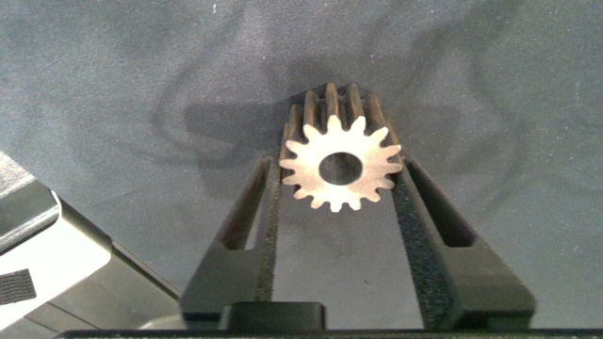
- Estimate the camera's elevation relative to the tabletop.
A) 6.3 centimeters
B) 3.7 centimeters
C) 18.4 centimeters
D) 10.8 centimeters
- D
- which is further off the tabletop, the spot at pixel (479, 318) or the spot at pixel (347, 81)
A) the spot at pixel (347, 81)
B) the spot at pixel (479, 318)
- B
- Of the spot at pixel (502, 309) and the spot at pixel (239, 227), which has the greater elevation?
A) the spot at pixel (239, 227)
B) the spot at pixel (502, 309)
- B
